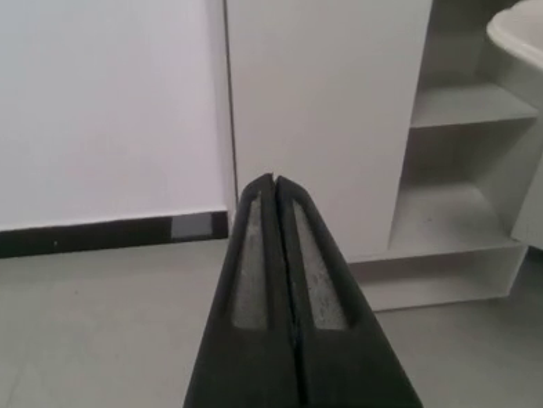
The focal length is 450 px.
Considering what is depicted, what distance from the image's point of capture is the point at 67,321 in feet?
2.231

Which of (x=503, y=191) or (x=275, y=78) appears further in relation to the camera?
(x=503, y=191)

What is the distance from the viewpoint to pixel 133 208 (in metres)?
0.780

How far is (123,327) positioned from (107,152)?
0.279 metres

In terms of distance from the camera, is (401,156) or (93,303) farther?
(93,303)

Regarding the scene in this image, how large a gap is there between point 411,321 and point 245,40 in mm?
491

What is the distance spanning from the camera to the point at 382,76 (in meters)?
0.492

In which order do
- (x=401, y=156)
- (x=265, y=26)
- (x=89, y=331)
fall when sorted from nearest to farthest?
1. (x=265, y=26)
2. (x=401, y=156)
3. (x=89, y=331)

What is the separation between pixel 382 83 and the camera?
497 millimetres

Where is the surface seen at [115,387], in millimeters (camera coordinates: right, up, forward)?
(-213, -249, 591)

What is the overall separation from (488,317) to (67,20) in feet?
2.500

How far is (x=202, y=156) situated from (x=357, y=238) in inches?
11.67

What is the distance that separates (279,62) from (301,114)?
0.062 m

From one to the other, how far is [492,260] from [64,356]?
2.216 feet

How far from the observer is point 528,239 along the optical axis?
64.3cm

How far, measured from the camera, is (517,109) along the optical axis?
59.8cm

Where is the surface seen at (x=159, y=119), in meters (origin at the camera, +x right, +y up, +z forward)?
(-0.180, 0.134, 0.707)

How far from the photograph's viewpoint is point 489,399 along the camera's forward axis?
0.604 m

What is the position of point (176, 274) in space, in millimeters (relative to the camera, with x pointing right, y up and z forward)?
(-167, -122, 768)

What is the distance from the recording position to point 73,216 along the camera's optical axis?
768mm

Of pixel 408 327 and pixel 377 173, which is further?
pixel 408 327

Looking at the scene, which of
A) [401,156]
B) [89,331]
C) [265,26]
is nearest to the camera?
[265,26]

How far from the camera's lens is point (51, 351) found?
0.635m
